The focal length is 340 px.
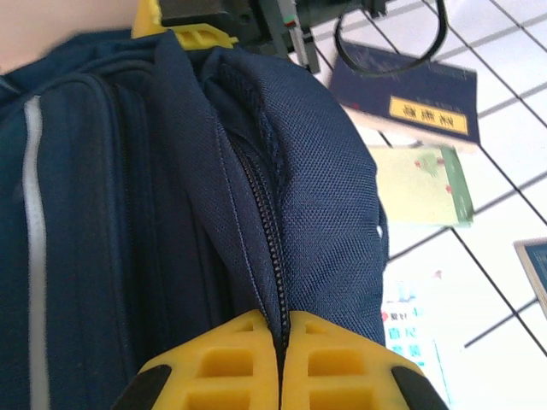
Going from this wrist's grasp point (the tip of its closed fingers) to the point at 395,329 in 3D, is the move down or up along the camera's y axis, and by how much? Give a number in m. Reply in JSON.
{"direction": "down", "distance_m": 0.079}

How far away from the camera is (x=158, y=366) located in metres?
0.064

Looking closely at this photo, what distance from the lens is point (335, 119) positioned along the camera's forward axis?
0.108 metres

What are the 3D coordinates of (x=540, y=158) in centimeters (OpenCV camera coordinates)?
(32.1, -5.8, 40.0)

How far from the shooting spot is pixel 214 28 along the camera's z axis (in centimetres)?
17.0

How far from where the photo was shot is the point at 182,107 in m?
0.105

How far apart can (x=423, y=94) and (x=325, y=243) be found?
1.291ft

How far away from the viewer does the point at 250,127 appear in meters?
0.109

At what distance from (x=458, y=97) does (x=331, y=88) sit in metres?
0.161

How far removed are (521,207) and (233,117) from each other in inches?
15.37

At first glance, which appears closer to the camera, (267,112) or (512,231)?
(267,112)

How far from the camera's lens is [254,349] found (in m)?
0.071

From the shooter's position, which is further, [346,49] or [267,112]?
[346,49]

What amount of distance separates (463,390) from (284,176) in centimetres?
30.9

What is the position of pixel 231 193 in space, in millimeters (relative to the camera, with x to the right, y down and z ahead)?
(-11, -4, 92)

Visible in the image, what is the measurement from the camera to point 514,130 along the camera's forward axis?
1.362 feet

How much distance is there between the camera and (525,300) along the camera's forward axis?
330mm

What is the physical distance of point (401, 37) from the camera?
47.0 cm

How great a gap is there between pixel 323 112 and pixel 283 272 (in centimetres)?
5.2

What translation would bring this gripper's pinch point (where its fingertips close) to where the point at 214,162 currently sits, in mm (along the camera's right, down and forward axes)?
(-18, -47, 2)

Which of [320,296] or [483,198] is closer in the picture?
[320,296]

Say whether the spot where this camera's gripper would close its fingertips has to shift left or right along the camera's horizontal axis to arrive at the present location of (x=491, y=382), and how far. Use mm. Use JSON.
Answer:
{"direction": "right", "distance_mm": 195}

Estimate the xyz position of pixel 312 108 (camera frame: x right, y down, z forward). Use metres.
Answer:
(0.013, -0.031, 0.105)

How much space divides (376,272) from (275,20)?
0.135m

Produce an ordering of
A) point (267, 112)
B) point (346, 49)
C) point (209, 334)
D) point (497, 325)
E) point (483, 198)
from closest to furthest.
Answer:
point (209, 334) → point (267, 112) → point (497, 325) → point (483, 198) → point (346, 49)

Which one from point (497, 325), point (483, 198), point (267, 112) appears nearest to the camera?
point (267, 112)

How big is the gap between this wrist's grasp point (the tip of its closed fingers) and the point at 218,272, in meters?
0.028
